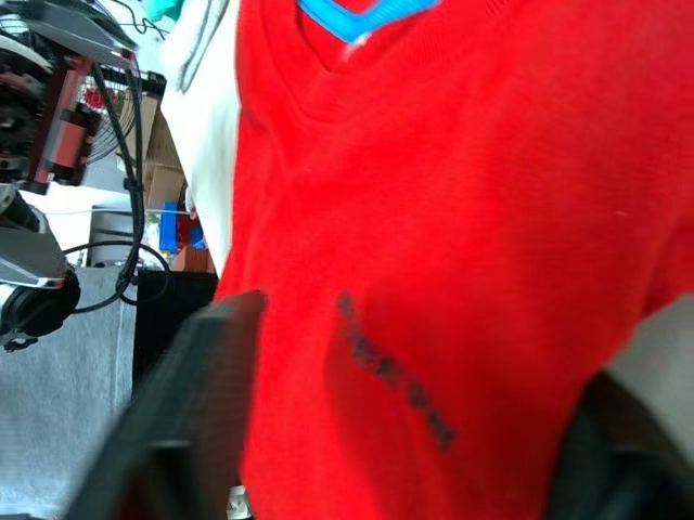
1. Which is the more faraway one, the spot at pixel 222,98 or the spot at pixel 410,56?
The spot at pixel 222,98.
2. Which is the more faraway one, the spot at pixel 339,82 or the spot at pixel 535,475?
The spot at pixel 339,82.
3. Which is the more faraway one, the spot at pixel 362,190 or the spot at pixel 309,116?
The spot at pixel 309,116.
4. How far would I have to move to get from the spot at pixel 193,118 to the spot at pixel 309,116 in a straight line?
28.6 cm.
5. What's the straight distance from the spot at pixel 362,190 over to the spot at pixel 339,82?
6.1 cm.
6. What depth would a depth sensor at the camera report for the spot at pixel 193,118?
43.7 cm.
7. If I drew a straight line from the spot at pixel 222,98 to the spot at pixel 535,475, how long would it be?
36.6 cm.
